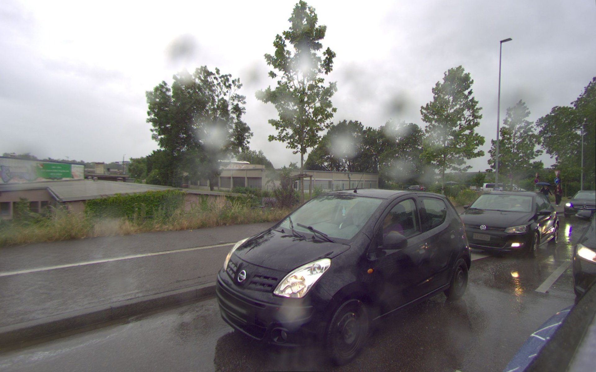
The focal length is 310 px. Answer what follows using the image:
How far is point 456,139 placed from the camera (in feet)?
62.1

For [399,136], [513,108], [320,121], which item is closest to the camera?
[320,121]

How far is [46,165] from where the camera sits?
44.7 m

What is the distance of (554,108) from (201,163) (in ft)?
172

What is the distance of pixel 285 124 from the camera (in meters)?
12.9

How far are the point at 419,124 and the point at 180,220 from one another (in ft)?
214

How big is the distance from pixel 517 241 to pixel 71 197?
1881 centimetres

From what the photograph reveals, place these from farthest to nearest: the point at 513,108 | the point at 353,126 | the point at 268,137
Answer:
the point at 353,126, the point at 513,108, the point at 268,137

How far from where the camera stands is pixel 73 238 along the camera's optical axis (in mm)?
6652

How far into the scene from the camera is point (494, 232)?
6.66 meters

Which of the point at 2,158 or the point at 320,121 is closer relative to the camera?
the point at 320,121

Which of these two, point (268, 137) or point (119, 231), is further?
point (268, 137)

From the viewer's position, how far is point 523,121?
27.4 m

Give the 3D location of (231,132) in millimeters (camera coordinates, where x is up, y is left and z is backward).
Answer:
(5662, 7380, -36294)

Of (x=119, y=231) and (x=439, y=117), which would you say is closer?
(x=119, y=231)

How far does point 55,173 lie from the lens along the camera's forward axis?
1790 inches

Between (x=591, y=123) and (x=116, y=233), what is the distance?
6741 centimetres

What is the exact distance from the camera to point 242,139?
37209 mm

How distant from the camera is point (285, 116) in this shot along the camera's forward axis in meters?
12.1

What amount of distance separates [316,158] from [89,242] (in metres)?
73.7

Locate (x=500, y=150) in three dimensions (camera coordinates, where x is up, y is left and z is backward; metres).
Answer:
(2.36, -15.86, -23.67)

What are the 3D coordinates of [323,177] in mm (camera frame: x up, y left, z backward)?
(902, -5272, -55283)

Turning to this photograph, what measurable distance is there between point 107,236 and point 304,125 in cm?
803
